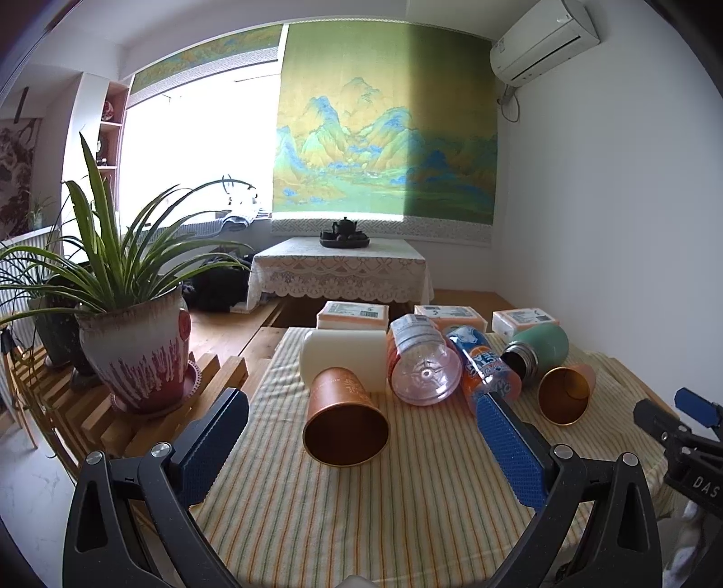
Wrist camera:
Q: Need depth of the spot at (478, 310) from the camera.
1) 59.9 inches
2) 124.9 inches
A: 1
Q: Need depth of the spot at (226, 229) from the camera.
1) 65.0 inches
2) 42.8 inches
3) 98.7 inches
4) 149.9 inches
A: 1
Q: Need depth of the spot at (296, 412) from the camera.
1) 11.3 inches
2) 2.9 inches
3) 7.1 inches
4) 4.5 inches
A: 1
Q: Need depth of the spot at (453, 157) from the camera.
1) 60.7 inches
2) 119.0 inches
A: 1
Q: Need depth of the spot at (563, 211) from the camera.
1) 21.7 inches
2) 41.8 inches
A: 2
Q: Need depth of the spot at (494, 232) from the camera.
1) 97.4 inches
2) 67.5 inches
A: 2
